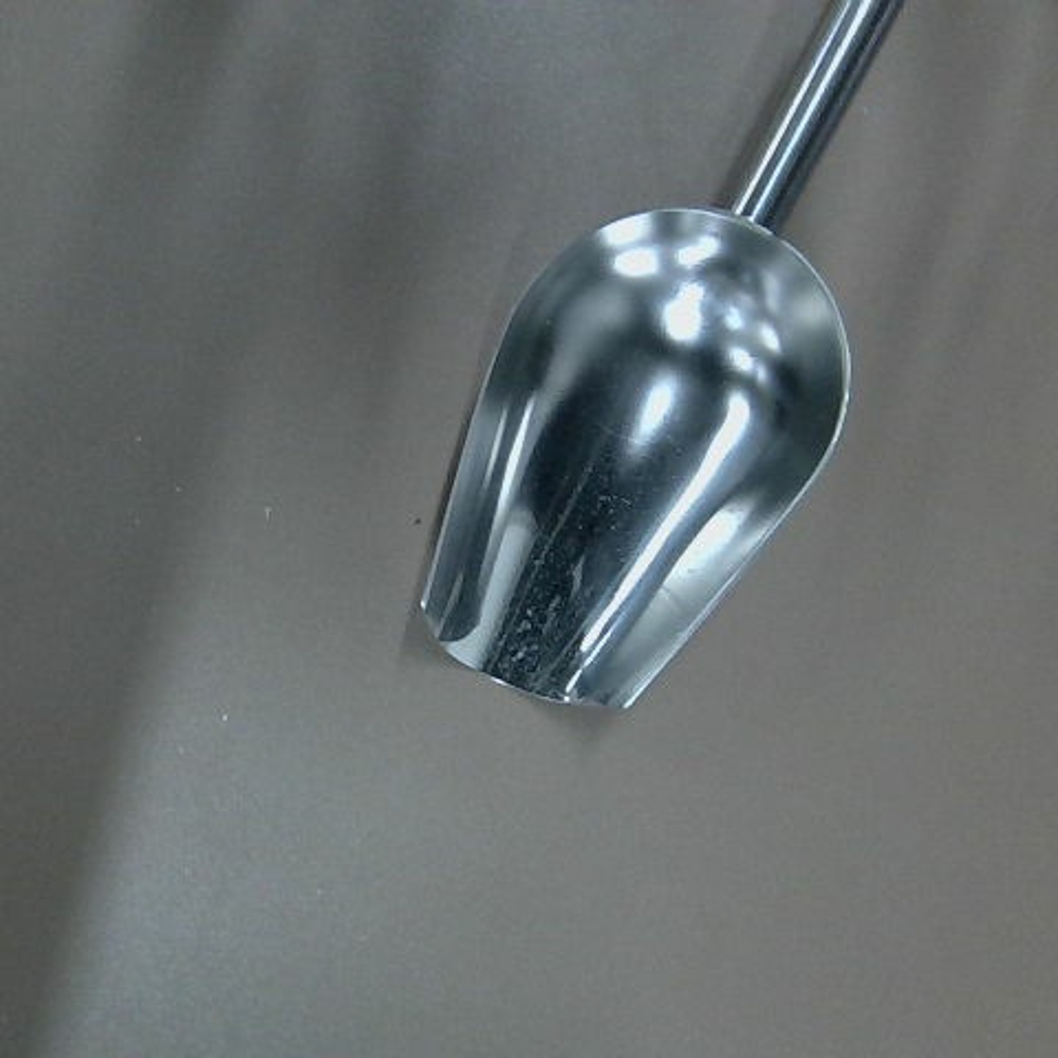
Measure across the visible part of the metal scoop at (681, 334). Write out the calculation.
True span ≈ 8.9 cm
Endpoints: (542, 278), (844, 399)
Apparent span = sqrt((844 - 542)^2 + (399 - 278)^2) = 325 px
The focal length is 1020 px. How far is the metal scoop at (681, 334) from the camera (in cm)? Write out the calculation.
Depth = focal length * true span / apparent span = 1020 * 8.9 / 325 = 27.9 cm
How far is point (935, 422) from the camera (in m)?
0.326
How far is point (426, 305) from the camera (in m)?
0.310
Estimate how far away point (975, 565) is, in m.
0.330
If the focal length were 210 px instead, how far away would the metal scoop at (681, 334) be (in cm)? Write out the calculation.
Depth = focal length * true span / apparent span = 210 * 8.9 / 325 = 5.8 cm
